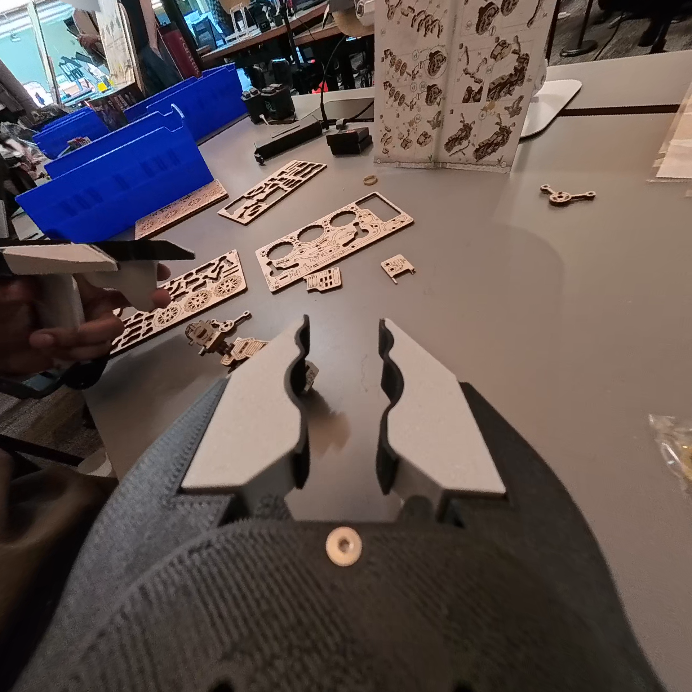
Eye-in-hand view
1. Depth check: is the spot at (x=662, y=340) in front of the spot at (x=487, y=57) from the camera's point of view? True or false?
true
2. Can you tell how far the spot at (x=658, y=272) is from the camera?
193 millimetres
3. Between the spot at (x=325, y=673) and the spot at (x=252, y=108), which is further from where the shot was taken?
the spot at (x=252, y=108)
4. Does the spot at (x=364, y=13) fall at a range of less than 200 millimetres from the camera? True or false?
false
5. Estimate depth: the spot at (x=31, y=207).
439 millimetres
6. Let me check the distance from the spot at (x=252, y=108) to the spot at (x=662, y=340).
895 millimetres
